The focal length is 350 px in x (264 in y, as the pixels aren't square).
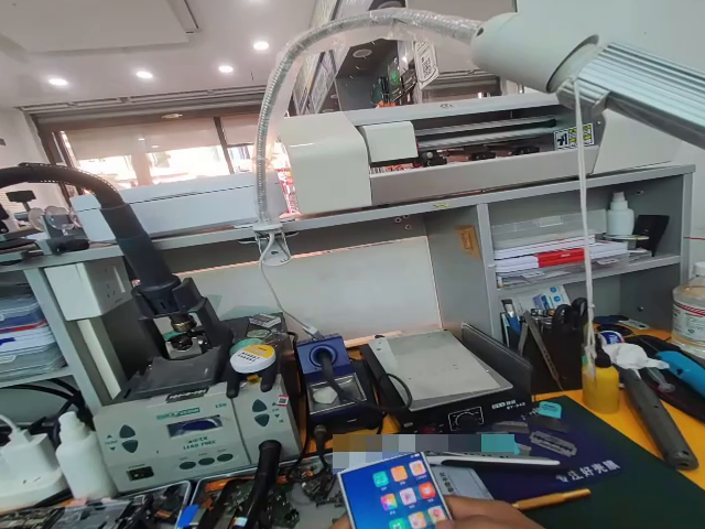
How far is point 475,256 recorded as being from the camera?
49.0 cm

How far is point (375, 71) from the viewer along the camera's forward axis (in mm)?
1746

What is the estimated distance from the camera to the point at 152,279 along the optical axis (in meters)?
0.38

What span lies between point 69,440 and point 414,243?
1.846ft

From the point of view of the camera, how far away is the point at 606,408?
0.44 meters

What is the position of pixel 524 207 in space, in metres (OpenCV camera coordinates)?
(0.253, -0.115, 0.520)

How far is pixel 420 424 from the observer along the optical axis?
0.42m

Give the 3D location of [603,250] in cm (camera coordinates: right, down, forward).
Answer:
(35.1, -3.0, 50.4)

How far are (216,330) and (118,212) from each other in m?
0.21

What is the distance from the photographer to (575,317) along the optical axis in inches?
17.79

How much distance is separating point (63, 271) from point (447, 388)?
479 millimetres

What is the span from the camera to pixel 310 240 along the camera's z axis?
61.3 cm

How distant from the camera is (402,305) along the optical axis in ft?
2.22

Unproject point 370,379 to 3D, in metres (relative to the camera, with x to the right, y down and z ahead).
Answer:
(0.024, 0.207, 0.511)

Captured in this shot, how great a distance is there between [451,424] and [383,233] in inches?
14.73

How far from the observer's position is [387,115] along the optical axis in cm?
40.4

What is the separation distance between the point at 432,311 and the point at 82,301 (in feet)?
1.78

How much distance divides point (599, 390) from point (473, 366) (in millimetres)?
138
